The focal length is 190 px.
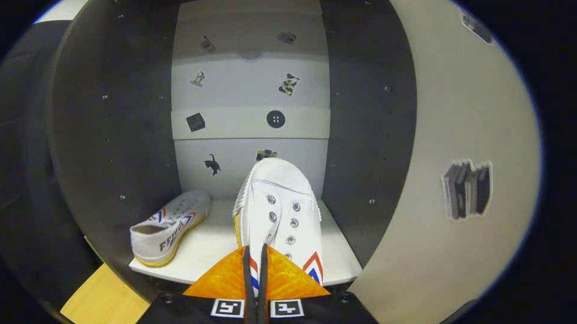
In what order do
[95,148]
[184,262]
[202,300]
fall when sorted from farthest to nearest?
[184,262] > [95,148] > [202,300]

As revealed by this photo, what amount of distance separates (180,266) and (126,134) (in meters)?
0.24

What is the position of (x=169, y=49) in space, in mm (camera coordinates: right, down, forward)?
(-251, -301, 306)

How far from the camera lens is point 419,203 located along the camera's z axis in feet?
0.44

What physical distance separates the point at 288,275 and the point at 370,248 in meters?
0.18

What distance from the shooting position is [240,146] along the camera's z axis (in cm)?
41.8

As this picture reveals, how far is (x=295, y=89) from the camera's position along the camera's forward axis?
395 millimetres

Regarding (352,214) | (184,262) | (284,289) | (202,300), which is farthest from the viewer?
(352,214)

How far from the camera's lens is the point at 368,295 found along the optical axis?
0.17 metres

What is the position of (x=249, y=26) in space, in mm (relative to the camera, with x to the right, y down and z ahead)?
(-71, -359, 336)

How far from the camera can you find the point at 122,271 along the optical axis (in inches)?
6.24

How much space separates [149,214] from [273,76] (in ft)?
1.32

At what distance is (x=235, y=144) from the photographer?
1.363 feet

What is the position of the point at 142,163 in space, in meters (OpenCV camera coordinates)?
(-0.243, -0.001, 0.263)

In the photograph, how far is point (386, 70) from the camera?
0.605 ft

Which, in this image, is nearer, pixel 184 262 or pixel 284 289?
pixel 284 289

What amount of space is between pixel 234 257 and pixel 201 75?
41.2cm

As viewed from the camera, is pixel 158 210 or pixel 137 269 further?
pixel 158 210

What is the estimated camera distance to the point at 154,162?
1.002ft

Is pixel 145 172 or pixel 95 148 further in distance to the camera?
pixel 145 172

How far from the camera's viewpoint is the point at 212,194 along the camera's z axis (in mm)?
445

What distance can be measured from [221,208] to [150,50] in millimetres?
412

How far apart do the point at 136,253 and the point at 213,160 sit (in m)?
0.29
